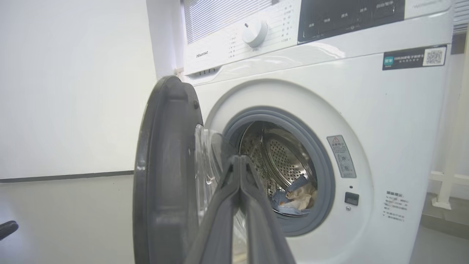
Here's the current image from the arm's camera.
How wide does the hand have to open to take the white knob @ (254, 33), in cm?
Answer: 4.9 centimetres
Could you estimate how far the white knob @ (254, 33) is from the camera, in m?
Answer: 0.363 metres
